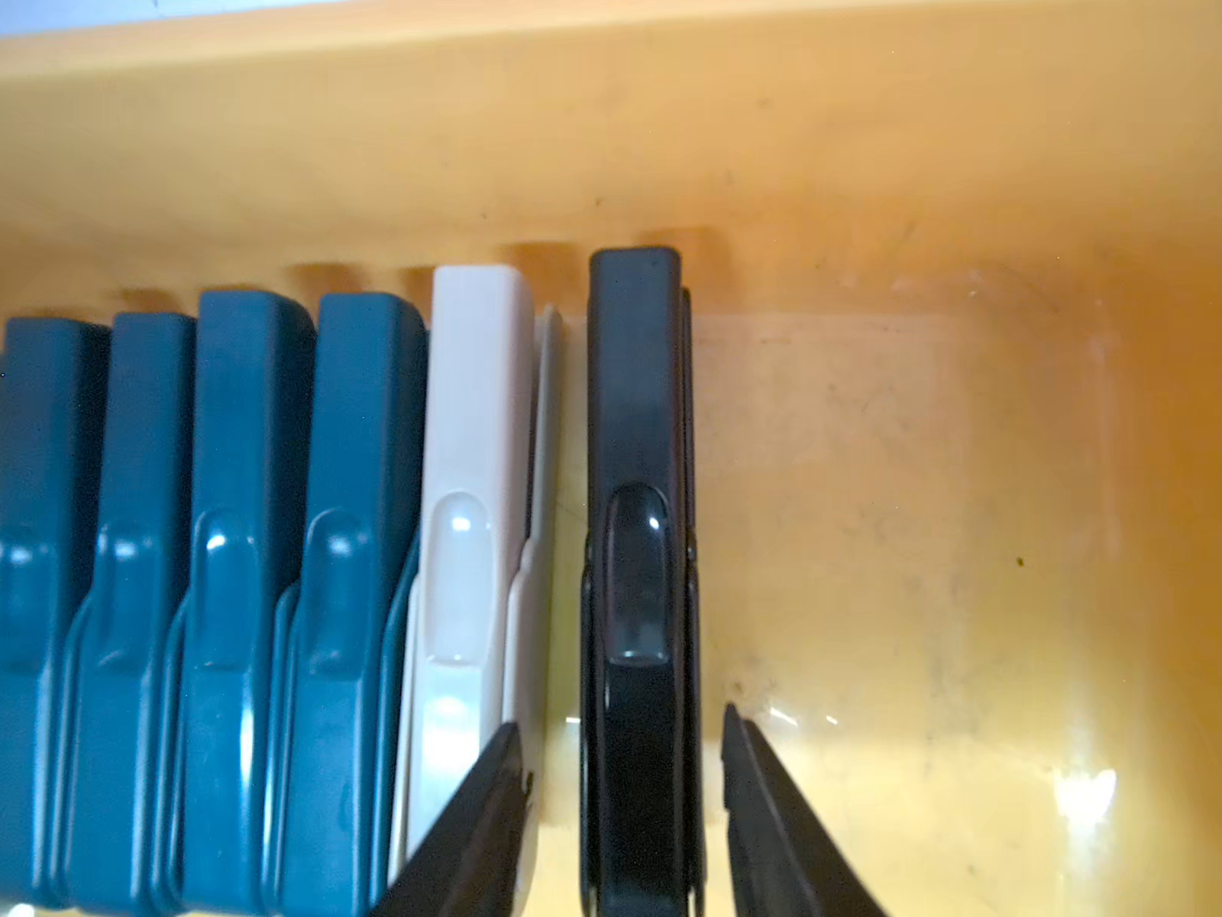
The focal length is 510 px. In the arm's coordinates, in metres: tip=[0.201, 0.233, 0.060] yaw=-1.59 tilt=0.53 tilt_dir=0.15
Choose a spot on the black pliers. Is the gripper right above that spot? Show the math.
Black pliers: at (638, 380)
Spot straight below the gripper: (665, 738)
Error right in the image ≈ -0.006 m
Error up in the image ≈ 0.067 m
Image right, in the arm's axes = (cos(yaw), sin(yaw)) = (cos(-1.59), sin(-1.59)) = (-0.019, -1.000)
Image up, in the arm's axes = (-sin(yaw), cos(yaw)) = (1.000, -0.019)
Move = error right × image right + error up × image up = -0.006 × (-0.019, -1.000) + 0.067 × (1.000, -0.019) = (0.067, 0.005) m
Target = tip + move = (0.201, 0.233) + (0.067, 0.005) = (0.268, 0.238) m
Distance to move = √(0.067² + 0.005²) = 0.067 m
Lined up (within 0.02 m)? 0.067 ≥ 0.02, so no
